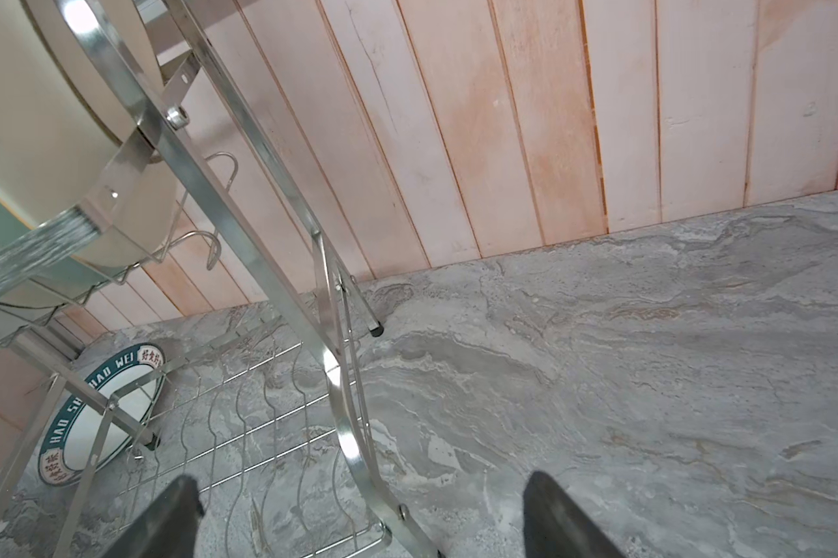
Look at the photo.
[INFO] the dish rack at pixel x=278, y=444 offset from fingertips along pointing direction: 0.272 metres
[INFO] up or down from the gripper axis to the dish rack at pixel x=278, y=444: down
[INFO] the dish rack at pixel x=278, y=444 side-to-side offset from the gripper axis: 0.095 metres left
